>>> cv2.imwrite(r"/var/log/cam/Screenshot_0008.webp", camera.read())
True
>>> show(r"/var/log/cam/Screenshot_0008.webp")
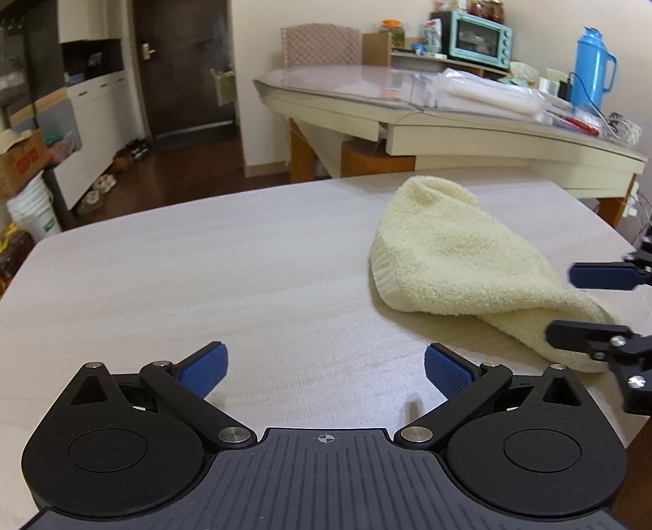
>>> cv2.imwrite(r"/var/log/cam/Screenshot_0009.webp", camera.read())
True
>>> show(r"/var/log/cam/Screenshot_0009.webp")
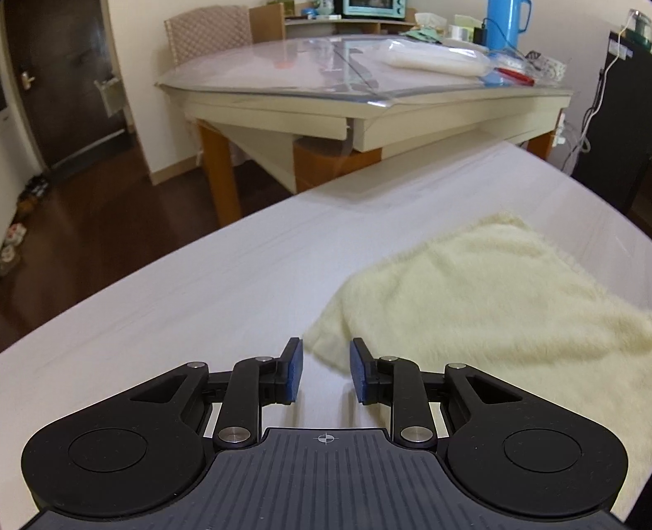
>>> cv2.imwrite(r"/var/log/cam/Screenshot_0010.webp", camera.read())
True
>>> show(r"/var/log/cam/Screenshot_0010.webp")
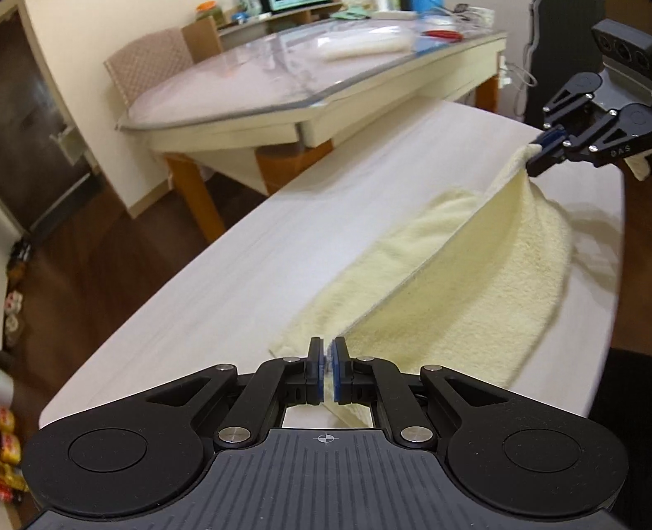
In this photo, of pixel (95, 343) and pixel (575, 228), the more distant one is pixel (95, 343).
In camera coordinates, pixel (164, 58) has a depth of 113.1 centimetres.
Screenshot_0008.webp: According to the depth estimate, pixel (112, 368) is 16.5 centimetres from the camera.
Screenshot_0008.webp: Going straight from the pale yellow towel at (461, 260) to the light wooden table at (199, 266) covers 20.6 centimetres.
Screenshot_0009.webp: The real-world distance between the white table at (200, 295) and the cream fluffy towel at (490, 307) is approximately 22.0 centimetres.
